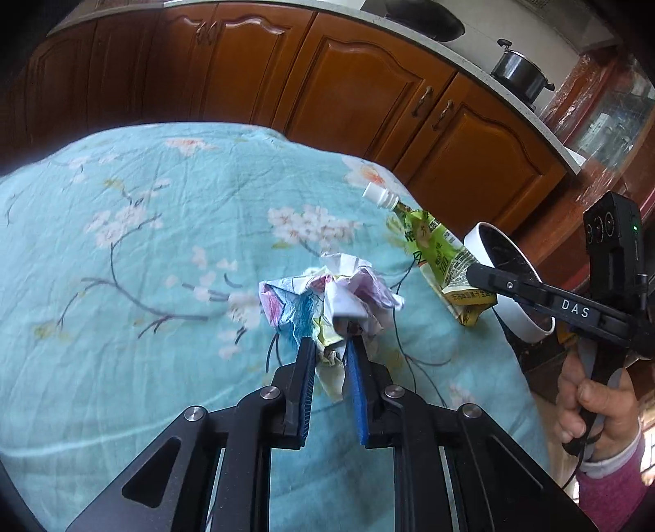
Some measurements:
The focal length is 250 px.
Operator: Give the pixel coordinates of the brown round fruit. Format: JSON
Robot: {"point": null}
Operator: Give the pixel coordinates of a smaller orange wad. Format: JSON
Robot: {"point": null}
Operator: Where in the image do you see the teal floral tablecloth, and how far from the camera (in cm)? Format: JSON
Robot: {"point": [143, 266], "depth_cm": 13.7}
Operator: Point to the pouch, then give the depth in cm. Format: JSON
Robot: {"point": [434, 250], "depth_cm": 20.1}
